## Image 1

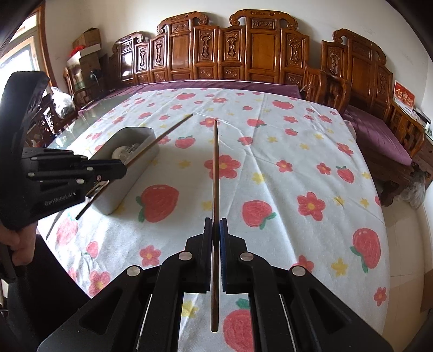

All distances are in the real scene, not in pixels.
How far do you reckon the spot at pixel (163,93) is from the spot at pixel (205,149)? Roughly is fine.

21 inches

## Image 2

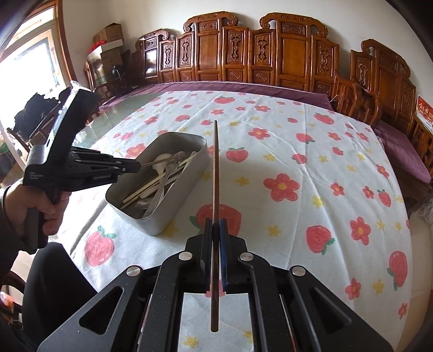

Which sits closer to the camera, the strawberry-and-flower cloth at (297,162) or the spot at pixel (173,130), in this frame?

the strawberry-and-flower cloth at (297,162)

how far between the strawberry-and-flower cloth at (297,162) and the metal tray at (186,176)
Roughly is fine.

9 inches

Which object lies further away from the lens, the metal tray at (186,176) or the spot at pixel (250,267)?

the metal tray at (186,176)

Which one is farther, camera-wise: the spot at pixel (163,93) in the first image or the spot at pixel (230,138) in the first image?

the spot at pixel (163,93) in the first image

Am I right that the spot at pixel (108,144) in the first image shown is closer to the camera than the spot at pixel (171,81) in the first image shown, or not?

yes

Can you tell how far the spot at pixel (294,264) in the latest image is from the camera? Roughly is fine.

8 inches

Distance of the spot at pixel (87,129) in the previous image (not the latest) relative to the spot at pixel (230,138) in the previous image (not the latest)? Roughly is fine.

25 inches

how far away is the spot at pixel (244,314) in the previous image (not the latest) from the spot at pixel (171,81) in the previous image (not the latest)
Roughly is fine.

63 inches

